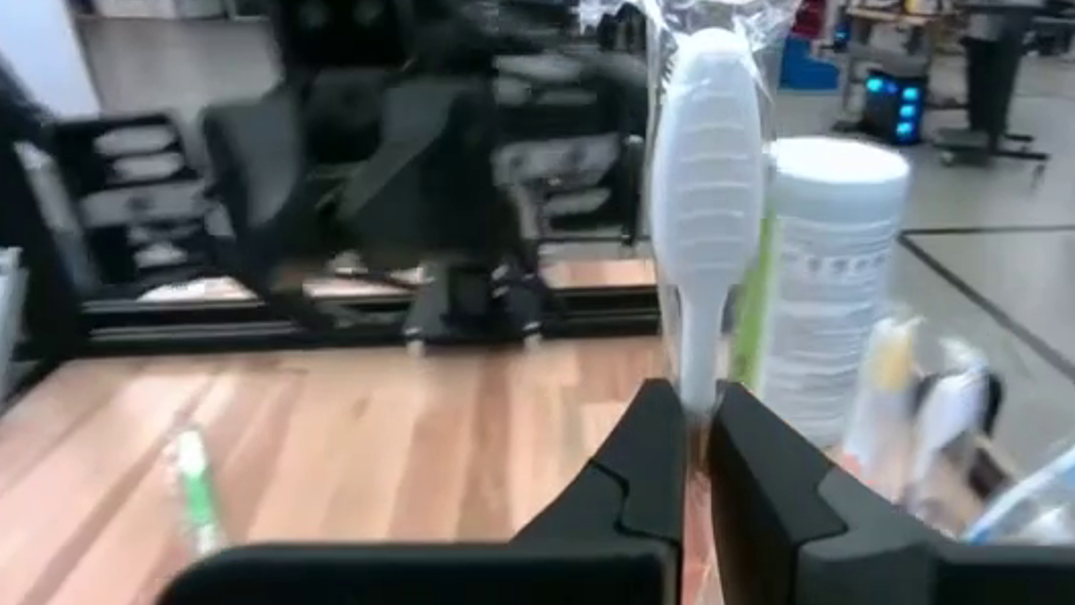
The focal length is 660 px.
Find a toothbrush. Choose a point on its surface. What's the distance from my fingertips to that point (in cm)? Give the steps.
Where the fingertips would meet: at (694, 406), depth ≈ 10.9 cm
Toothbrush: at (708, 152), depth ≈ 8.7 cm
Ahead = object depth - fingertip depth = 8.7 - 10.9 = -2.2 cm
Right of the fingertips ≈ 0.0 cm
Down from the fingertips ≈ -3.7 cm
Total distance = √(ahead² + right² + down²) = √((-2.2)² + 0.0² + (-3.7)²) = 4.3 cm
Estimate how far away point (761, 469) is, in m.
0.07
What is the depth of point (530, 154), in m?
0.23
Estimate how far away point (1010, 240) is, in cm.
314.0
